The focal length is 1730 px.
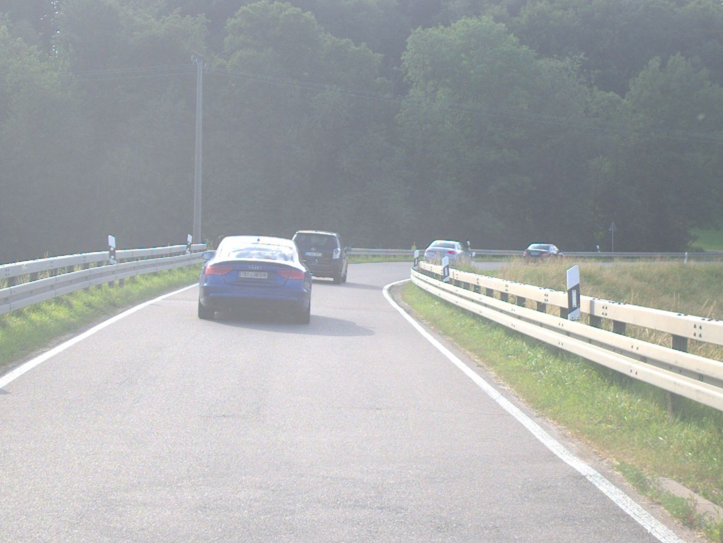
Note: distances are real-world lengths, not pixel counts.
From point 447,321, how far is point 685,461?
17594 mm

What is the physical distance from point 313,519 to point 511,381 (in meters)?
8.70

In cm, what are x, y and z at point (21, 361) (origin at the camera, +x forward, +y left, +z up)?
(1735, 343, -90)

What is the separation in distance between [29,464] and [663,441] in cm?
440

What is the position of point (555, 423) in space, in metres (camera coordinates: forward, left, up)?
(13.81, -1.54, -1.20)

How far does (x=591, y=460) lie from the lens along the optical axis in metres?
11.6

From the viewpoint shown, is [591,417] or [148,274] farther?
[148,274]

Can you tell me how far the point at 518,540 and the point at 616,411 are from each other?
5.79 m

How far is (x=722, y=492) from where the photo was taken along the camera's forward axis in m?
9.47

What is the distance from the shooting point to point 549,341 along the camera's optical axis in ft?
68.1

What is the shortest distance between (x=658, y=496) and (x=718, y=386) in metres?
1.64

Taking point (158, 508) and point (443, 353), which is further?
point (443, 353)

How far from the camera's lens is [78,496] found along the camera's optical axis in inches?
366

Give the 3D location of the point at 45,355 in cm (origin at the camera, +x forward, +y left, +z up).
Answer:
(1804, 331, -87)

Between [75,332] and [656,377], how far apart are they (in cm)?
848

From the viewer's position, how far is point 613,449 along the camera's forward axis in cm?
1214

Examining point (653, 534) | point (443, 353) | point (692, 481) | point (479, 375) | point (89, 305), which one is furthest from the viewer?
point (89, 305)

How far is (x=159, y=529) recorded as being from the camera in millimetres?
8474

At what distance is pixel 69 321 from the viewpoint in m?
22.8

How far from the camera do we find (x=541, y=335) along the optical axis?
71.8ft

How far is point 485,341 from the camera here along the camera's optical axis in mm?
23182

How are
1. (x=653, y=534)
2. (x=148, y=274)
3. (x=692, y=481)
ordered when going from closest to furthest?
(x=653, y=534), (x=692, y=481), (x=148, y=274)

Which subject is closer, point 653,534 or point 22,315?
point 653,534
